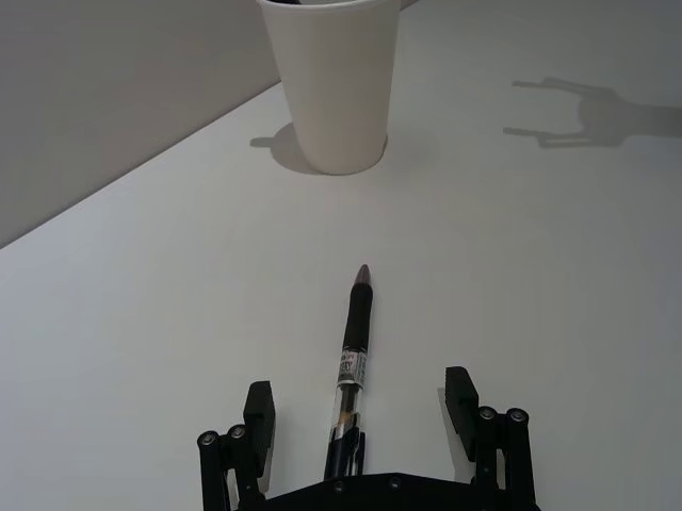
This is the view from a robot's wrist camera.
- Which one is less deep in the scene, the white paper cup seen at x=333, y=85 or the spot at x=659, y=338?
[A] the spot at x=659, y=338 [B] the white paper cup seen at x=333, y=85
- A
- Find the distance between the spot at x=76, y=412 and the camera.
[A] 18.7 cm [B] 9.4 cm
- A
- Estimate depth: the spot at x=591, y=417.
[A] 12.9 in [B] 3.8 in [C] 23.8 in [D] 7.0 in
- D
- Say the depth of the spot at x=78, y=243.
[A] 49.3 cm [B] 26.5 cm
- B
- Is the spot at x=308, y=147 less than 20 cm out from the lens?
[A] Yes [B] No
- B
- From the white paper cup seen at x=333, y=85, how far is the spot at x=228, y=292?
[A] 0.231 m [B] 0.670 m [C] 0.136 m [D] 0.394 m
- C
